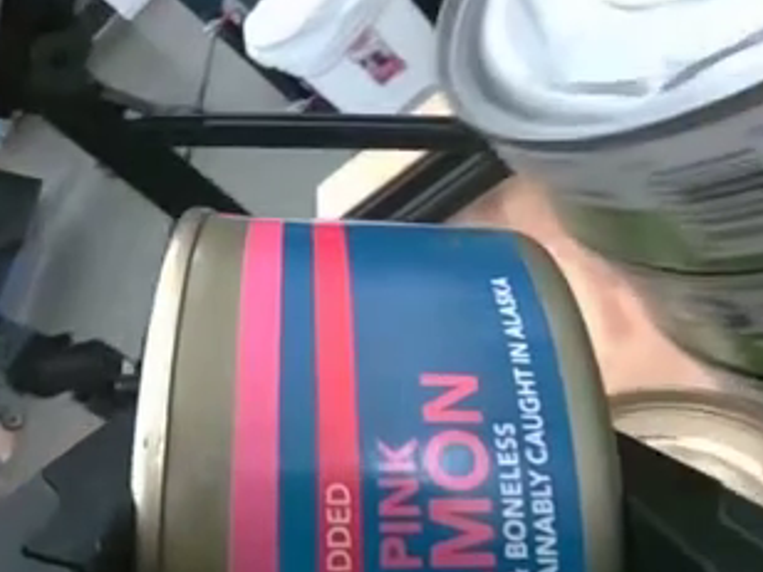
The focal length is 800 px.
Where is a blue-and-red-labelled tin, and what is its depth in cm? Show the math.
Position in the image: (375, 486)
Edge pixels: (135, 463), (615, 463)
Size in the image = 615 - 135 = 480 px
Real size ~ 4.4 cm
Distance = focal length * real size / size in the image = 800 * 4.4 / 480 = 7.3 cm
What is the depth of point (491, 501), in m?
0.071
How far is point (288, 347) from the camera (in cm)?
7.9
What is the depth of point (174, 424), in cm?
7.3
